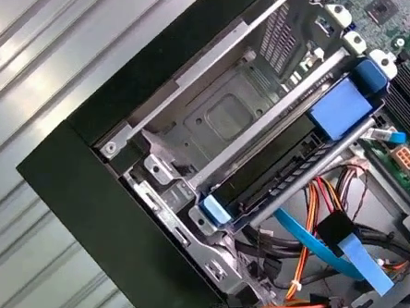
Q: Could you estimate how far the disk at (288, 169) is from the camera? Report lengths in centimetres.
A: 19.2 centimetres
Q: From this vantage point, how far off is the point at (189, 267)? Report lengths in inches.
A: 6.8 inches
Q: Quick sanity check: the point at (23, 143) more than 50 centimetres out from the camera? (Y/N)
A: N
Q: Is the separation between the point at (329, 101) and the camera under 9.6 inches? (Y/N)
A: Y
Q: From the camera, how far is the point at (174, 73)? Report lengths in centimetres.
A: 17.8 centimetres
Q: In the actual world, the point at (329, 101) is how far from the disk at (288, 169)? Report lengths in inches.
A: 1.6 inches
